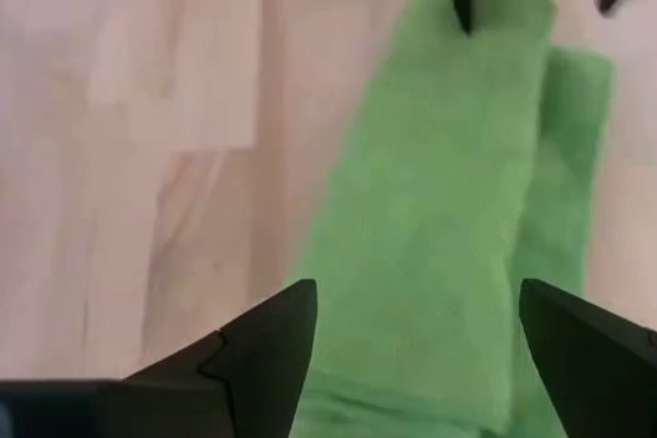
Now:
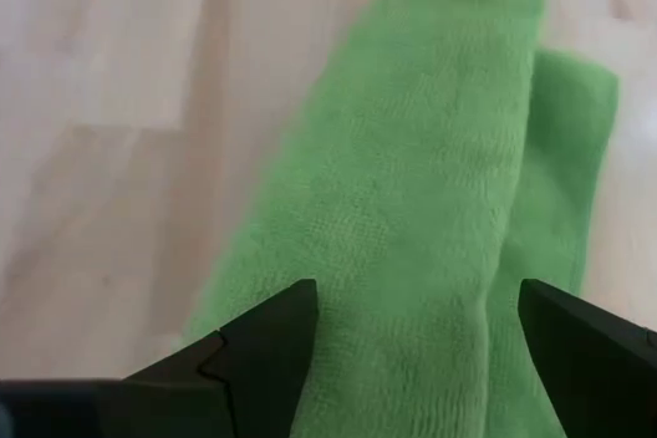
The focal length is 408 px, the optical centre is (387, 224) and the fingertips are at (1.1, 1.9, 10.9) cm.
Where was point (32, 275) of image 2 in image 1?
[168, 266]
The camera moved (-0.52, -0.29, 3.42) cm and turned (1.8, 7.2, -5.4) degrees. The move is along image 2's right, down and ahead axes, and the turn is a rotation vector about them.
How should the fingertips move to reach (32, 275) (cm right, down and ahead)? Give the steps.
Match in image 1: (168, 266)
Lens distortion: small
Without the rotation = (168, 266) rotated by (-1.8, -7.2, 5.4) degrees = (92, 258)
Disparity in x = 92 - 32 = 60 px
Pixels from centre = 92 - 387 = -295 px
Depth = (focal length · move right - pixels from centre · move ahead) / disparity = (408 · (-0.52) - (-295) · 3.42) / 60 = (-212.16 - (-1008.9)) / 60 = 796.74 / 60 = 13.3 cm
Right of the camera = (x - centre x) · depth / focal length = (32 - 387) · 13.3 / 408 = -11.6 cm
Down from the camera = (y - centre y) · depth / focal length = (275 - 224) · 13.3 / 408 = 1.7 cm
From the fingertips = (right, down, depth) - fingertips = (-11.6, 1.7, 13.3) - (1.1, 1.9, 10.9) = (-12.7, -0.2, 2.4) cm
Between the fingers? no
